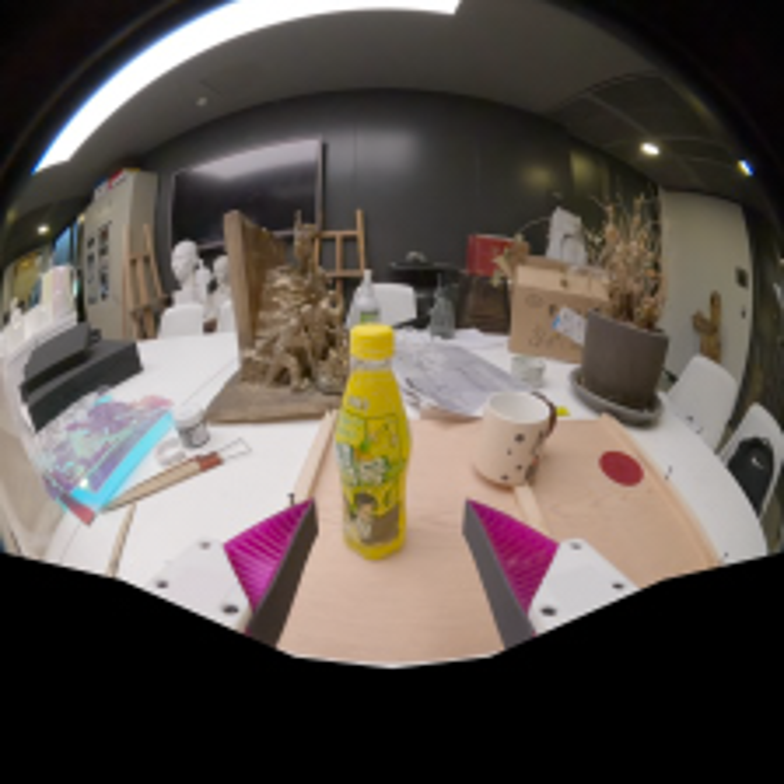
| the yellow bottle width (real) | 53 mm |
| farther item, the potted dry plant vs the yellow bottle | the potted dry plant |
